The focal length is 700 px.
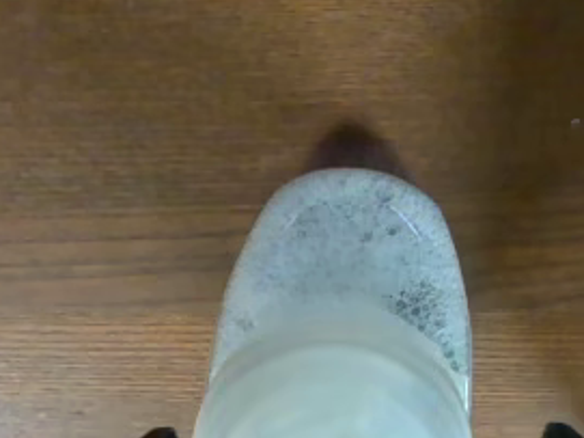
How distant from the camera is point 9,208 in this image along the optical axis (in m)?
0.229

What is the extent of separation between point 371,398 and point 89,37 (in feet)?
0.542

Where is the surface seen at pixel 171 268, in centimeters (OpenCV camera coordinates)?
(-3.7, 1.6, 22.8)

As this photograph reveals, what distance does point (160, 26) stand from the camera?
21.6cm

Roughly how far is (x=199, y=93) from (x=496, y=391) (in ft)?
0.441

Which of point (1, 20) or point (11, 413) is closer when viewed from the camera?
point (1, 20)

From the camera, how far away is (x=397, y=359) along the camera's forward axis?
0.098 metres

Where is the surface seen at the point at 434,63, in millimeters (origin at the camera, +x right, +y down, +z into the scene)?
(44, -47, 209)

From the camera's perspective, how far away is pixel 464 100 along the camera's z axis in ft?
0.690

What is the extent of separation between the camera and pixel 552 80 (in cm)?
20.7

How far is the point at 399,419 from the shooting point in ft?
0.294

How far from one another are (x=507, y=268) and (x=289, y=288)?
123mm

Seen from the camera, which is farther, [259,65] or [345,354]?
[259,65]

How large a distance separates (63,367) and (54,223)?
0.048 meters

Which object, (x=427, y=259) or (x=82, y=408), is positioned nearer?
(x=427, y=259)

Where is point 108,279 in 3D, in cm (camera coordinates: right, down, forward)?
(-5.7, 1.9, 23.0)

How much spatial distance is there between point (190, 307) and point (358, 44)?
98 mm

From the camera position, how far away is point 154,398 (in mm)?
235

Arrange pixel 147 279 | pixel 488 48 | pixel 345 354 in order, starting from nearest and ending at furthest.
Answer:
pixel 345 354 < pixel 488 48 < pixel 147 279

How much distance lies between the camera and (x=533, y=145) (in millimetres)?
210

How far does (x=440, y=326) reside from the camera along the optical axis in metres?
0.116

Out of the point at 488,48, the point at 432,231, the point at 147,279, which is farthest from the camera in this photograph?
the point at 147,279

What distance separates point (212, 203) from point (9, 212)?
0.209 feet
